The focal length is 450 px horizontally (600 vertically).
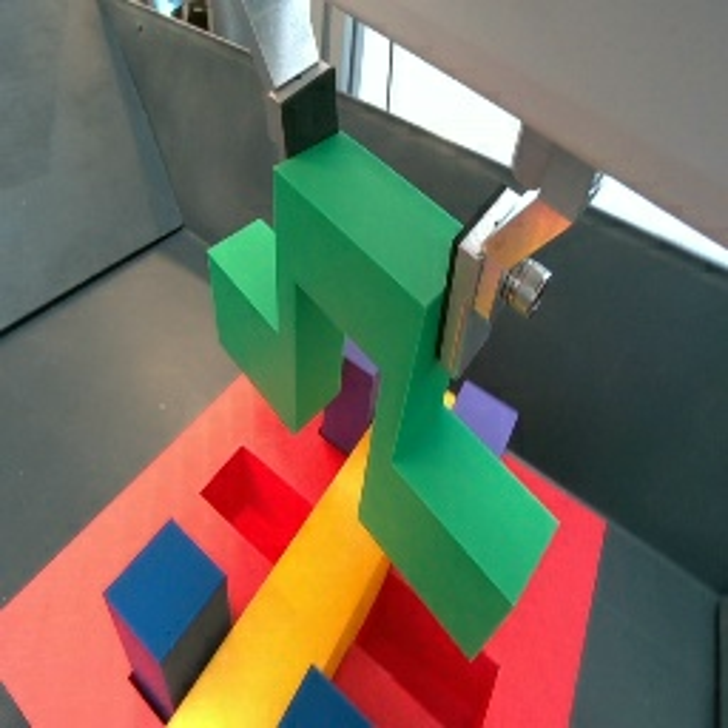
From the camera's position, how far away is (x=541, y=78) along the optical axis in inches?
2.66

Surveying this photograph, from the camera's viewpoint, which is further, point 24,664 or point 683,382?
point 683,382

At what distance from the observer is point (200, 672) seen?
17.6cm

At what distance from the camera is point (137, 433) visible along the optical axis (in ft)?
1.077

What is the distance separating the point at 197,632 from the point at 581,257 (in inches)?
11.19

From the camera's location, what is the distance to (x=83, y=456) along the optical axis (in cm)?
31.2

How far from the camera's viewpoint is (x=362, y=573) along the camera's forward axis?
0.199m

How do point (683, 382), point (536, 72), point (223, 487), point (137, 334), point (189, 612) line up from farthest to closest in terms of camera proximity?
1. point (137, 334)
2. point (683, 382)
3. point (223, 487)
4. point (189, 612)
5. point (536, 72)

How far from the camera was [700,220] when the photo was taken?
0.061 m

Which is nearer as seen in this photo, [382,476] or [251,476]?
[382,476]

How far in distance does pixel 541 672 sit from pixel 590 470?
0.158m

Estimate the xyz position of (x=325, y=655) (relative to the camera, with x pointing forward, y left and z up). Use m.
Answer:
(0.177, 0.012, -0.088)

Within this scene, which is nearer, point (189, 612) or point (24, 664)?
point (189, 612)

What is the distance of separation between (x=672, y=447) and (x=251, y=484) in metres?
0.282

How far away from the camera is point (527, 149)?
0.092 metres

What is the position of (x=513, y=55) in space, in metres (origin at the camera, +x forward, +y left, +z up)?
(0.069, -0.025, 0.036)

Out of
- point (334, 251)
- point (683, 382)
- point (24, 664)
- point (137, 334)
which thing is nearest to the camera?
point (334, 251)

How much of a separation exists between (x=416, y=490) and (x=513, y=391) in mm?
227

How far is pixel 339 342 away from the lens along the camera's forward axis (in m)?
0.193

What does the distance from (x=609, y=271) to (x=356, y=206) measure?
0.771 ft

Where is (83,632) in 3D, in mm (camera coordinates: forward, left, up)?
(197, 122, -91)

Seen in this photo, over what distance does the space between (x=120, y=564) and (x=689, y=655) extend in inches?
13.36

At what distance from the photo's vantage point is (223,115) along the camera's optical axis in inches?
16.97
